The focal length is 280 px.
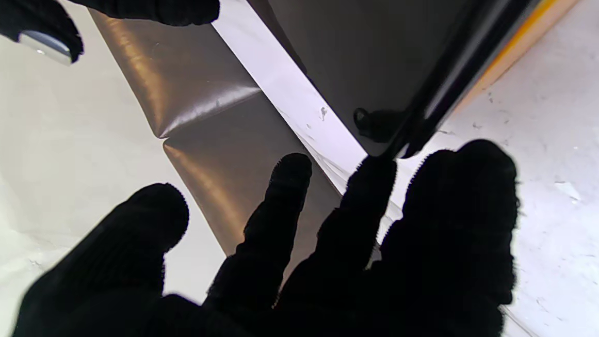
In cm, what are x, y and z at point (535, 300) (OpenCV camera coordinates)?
(18.0, 10.1, 21.9)

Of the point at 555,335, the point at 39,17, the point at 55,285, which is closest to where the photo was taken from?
the point at 55,285

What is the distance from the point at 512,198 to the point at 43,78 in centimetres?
56.6

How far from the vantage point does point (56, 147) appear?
1.214 feet

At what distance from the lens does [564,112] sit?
0.140 metres

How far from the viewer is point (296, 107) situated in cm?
39.3

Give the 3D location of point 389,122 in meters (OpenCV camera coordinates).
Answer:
(0.034, -0.018, 0.109)

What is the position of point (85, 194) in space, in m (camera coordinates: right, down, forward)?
(-0.283, 0.035, 0.357)

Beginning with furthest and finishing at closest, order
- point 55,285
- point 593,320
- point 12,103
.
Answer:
point 12,103
point 593,320
point 55,285

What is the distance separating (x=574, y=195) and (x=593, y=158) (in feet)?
0.085

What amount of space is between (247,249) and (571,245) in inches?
7.62

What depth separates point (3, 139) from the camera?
1.176ft

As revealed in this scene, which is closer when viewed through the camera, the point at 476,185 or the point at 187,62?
the point at 476,185

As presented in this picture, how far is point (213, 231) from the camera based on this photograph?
1.221 feet

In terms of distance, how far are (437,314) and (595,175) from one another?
0.466ft

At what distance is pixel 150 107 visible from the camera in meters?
0.421

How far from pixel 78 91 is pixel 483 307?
0.529 m

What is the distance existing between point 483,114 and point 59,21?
0.210 m

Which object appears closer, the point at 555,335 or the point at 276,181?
the point at 276,181

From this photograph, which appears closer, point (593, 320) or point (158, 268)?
point (158, 268)

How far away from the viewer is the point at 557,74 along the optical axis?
134mm

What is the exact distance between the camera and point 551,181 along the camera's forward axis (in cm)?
16.3

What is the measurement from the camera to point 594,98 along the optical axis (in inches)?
5.02
